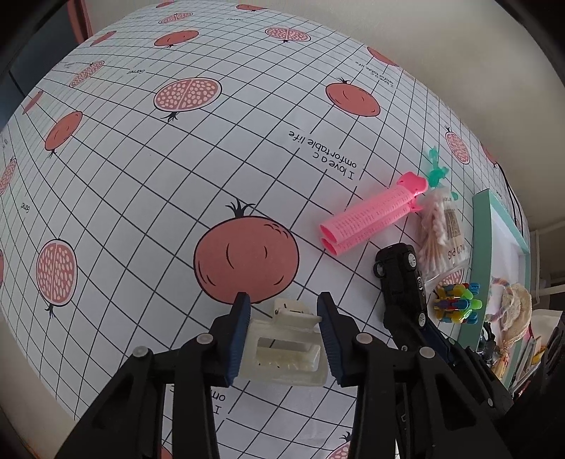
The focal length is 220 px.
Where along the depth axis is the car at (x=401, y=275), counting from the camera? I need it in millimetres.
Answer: Approximately 137 mm.
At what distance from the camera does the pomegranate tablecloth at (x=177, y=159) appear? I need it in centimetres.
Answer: Depth: 15.0 cm.
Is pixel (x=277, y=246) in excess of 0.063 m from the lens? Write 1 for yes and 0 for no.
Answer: 1
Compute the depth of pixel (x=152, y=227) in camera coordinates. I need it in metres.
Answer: Looks like 0.137 m.
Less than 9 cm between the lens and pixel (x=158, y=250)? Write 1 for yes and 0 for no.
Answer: 0
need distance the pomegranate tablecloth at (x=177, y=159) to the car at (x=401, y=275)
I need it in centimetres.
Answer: It comes to 19.3 cm.
